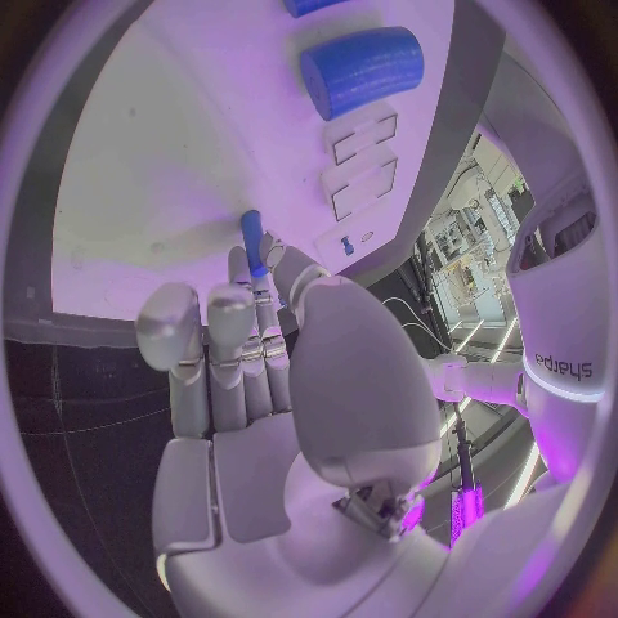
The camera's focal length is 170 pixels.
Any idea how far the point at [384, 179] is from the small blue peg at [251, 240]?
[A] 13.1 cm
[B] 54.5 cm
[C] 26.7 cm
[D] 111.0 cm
A
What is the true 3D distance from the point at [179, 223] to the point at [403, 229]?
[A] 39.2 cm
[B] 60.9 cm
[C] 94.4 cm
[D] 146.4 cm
A
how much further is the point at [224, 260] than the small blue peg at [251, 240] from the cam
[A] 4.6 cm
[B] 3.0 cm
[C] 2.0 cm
A
